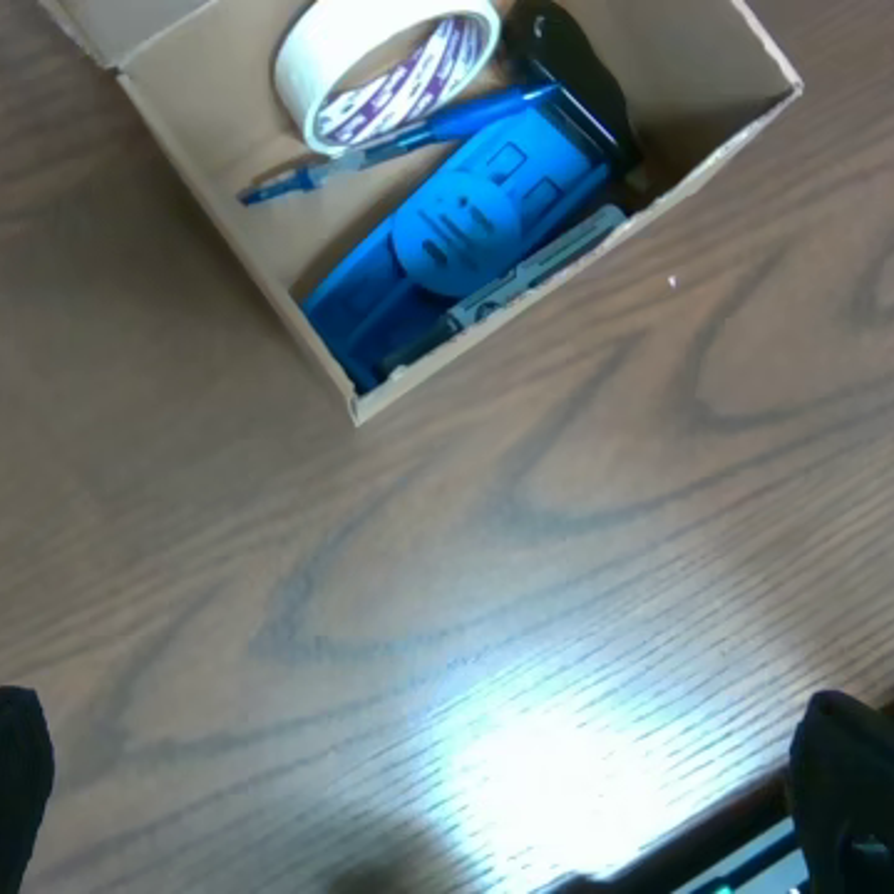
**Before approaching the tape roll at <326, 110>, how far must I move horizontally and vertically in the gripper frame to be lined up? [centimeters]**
3.4 cm left, 5.3 cm up

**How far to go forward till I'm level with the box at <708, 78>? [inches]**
about 10.4 in

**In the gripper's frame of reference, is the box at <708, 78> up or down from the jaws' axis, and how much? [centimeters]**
6.5 cm up

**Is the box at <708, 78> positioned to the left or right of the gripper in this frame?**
right

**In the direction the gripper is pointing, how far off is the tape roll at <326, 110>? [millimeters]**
about 273 mm

